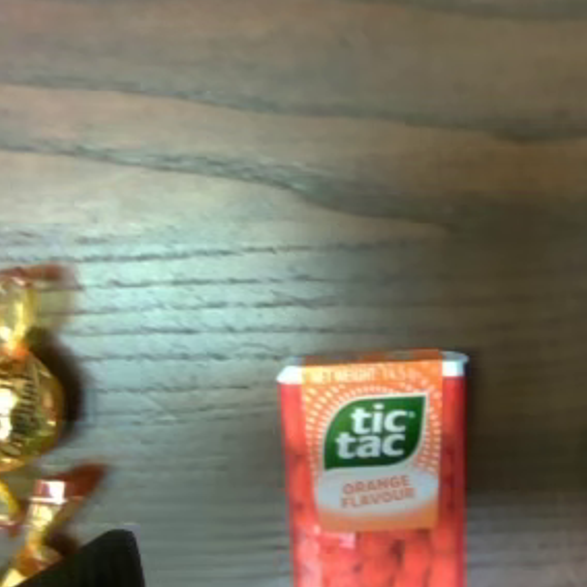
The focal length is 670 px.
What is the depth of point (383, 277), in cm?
15.2
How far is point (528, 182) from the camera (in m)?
0.153
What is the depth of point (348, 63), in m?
0.147
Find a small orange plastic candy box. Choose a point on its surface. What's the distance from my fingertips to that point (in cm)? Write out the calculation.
Where the fingertips would meet: pixel (392, 580), depth ≈ 9.6 cm
Small orange plastic candy box: pixel (371, 404), depth ≈ 13.6 cm
Forward = object depth − fingertip depth = 13.6 − 9.6 = 4.0 cm
Right of the fingertips ≈ -0.4 cm
Down from the fingertips ≈ -2.1 cm
Distance = √(forward² + right² + down²) = √(4.0² + (-0.4)² + (-2.1)²) = 4.5 cm
